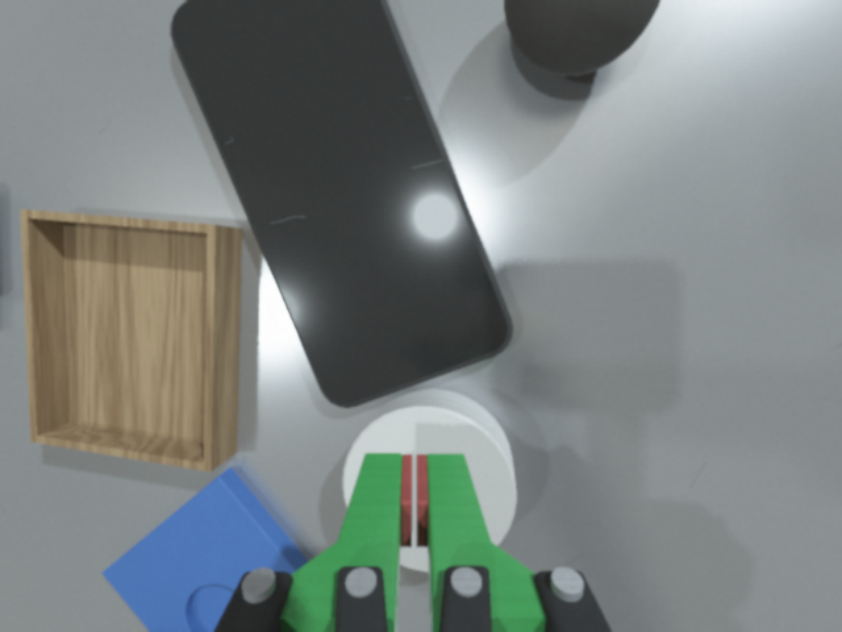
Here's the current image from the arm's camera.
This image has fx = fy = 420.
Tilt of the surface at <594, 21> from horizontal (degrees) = 50
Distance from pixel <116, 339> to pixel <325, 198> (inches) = 4.3
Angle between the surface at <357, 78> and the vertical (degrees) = 90
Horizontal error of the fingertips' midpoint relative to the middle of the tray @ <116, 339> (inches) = 4.9
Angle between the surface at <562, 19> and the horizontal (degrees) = 50
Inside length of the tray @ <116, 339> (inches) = 3.4
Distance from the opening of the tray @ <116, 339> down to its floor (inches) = 0.5
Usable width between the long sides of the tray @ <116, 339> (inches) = 2.9
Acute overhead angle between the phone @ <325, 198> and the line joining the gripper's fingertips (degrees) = 67
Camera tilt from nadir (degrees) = 11
